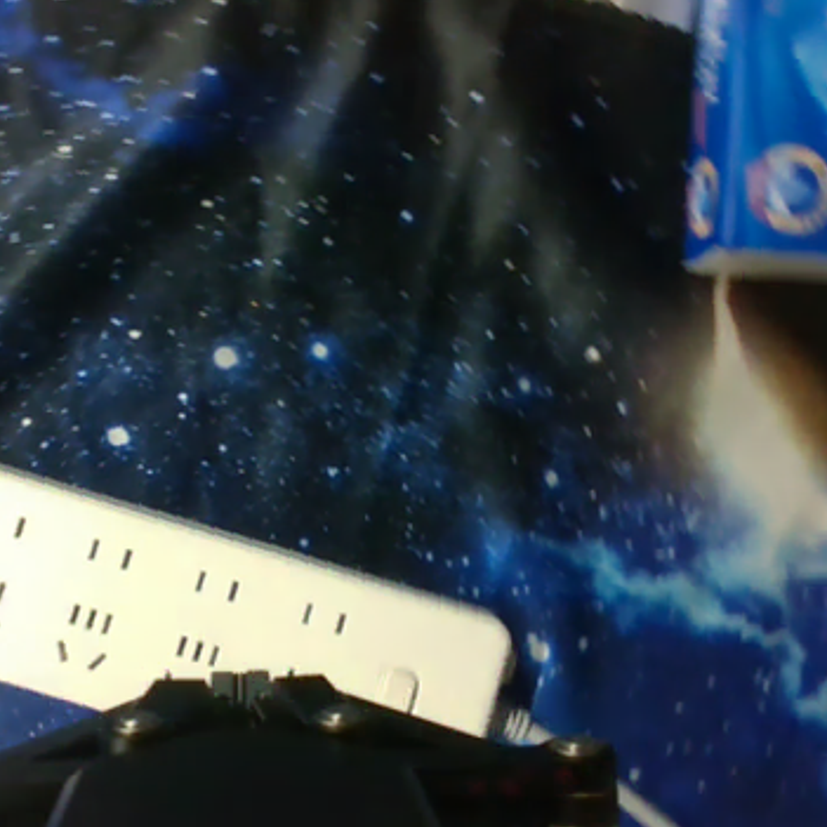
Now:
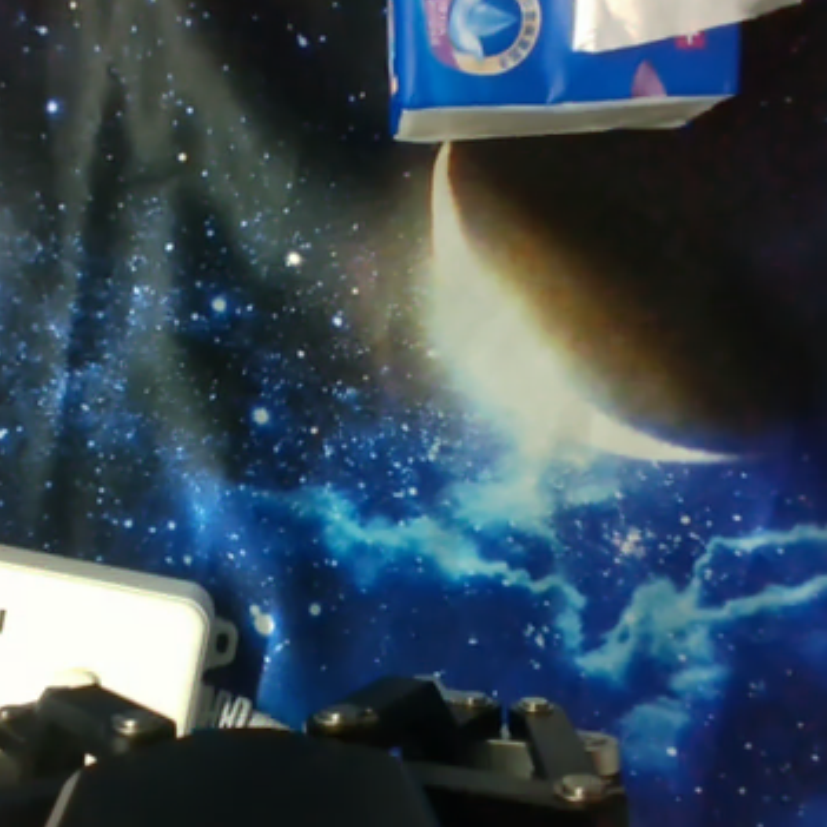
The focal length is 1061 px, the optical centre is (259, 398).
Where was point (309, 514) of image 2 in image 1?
[584, 563]
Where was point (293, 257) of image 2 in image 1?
[591, 353]
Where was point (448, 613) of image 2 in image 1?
[692, 657]
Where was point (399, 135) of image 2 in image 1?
[698, 267]
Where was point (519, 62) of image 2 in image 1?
[814, 224]
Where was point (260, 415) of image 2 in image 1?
[551, 478]
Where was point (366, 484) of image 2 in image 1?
[632, 543]
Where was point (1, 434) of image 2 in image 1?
[332, 472]
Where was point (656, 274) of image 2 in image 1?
out of view
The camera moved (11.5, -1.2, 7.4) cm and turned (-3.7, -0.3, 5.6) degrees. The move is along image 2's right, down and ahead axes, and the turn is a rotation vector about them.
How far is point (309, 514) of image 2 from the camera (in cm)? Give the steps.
In image 1: (584, 563)
Lens distortion: small
Corrected for the turn = (584, 563) rotated by (3.7, 0.3, -5.6) degrees = (599, 461)
Parallax in x = 599 − 309 = 290 px
Pixels from centre = 599 − 259 = 340 px
Depth = (focal length × move right − pixels from centre × move ahead) / parallax = (1061 × 11.5 − 340 × 7.4) / 290 = (12201.5 − 2516) / 290 = 9685.5 / 290 = 33.4 cm
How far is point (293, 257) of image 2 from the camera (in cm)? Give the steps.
In image 1: (591, 353)
Lens distortion: small
Corrected for the turn = (591, 353) rotated by (3.7, 0.3, -5.6) degrees = (590, 251)
Parallax in x = 590 − 293 = 297 px
Pixels from centre = 590 − 259 = 331 px
Depth = (focal length × move right − pixels from centre × move ahead) / parallax = (1061 × 11.5 − 331 × 7.4) / 297 = (12201.5 − 2449.4) / 297 = 9752.1 / 297 = 32.8 cm
